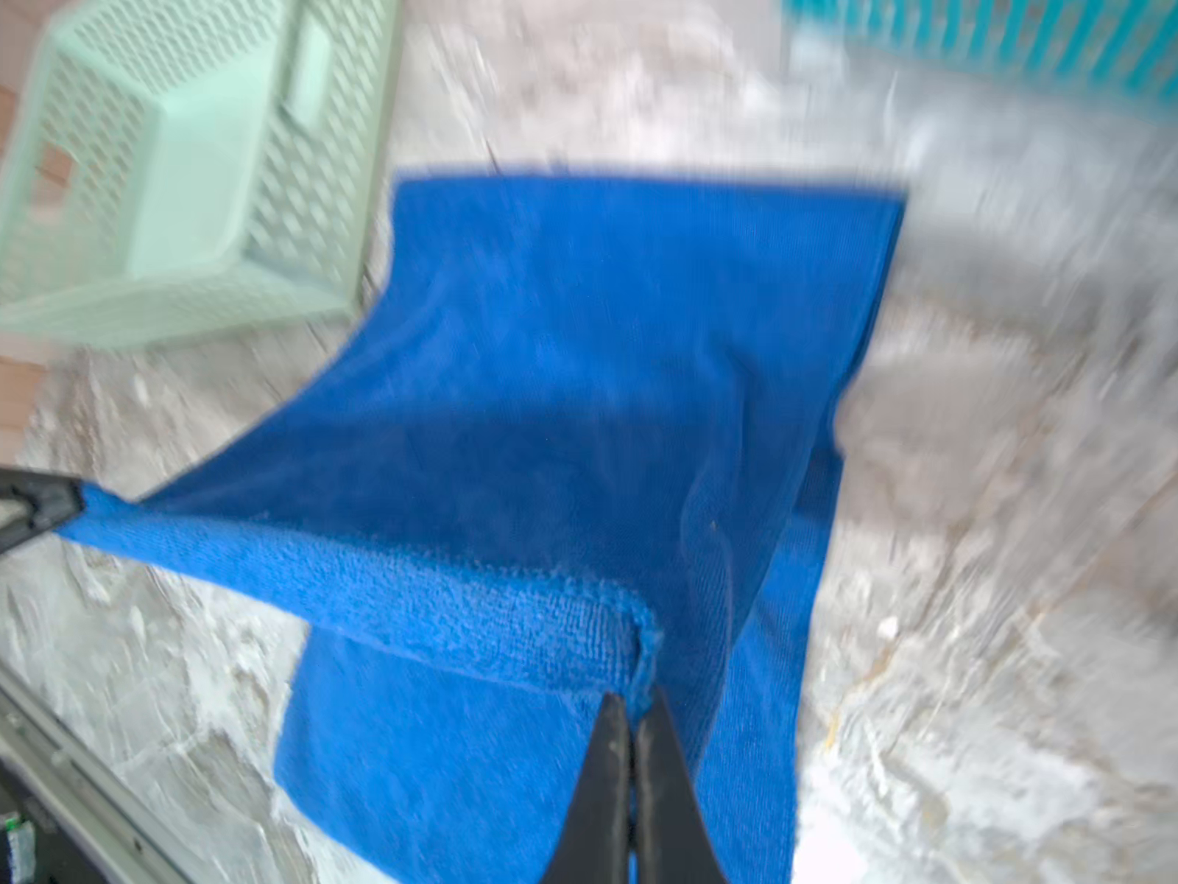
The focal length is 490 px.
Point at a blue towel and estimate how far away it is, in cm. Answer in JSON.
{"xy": [508, 412], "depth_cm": 26.0}
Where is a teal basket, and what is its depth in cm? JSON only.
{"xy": [1106, 50], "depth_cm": 17.0}
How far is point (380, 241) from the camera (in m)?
0.335
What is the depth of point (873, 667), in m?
0.186
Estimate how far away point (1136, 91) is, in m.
0.179
